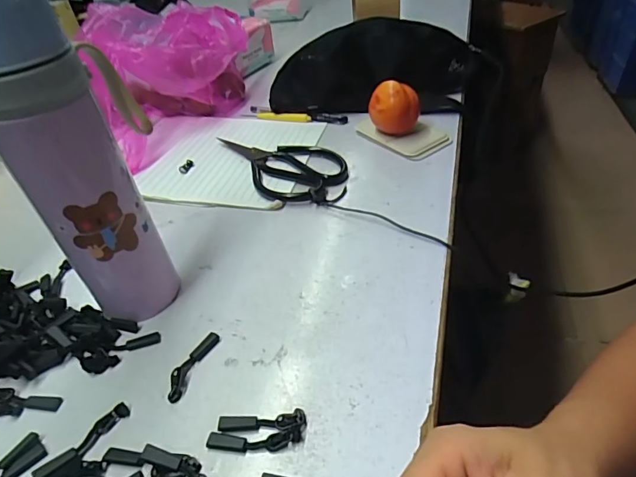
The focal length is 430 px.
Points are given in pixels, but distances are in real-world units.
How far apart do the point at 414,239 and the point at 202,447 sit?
0.760 ft

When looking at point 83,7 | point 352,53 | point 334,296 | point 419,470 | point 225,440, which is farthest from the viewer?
point 83,7

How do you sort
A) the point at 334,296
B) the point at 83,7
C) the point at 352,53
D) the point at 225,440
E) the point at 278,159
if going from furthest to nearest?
the point at 83,7
the point at 352,53
the point at 278,159
the point at 334,296
the point at 225,440

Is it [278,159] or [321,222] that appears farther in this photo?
[278,159]

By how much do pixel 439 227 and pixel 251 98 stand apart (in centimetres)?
39.6

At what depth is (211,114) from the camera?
605 millimetres

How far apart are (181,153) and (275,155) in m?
0.125

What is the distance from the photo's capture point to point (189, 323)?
0.338 meters

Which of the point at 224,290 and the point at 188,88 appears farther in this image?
the point at 188,88

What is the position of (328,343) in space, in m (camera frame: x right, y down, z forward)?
(0.008, 0.075, 0.311)

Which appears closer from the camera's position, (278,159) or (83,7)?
(278,159)

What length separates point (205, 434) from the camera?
26.8 centimetres

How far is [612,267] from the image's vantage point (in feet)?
5.771

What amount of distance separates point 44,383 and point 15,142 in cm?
16.9

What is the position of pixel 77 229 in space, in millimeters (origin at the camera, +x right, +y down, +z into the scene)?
(-156, -6, 281)

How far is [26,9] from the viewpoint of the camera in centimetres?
22.2

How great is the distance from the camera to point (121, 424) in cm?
27.9

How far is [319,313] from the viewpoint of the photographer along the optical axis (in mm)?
333

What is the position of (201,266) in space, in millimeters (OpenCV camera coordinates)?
(-103, 25, 386)

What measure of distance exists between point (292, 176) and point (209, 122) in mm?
200

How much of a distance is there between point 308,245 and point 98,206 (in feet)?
0.584

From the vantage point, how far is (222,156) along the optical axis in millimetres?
526

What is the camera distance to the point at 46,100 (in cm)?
23.9
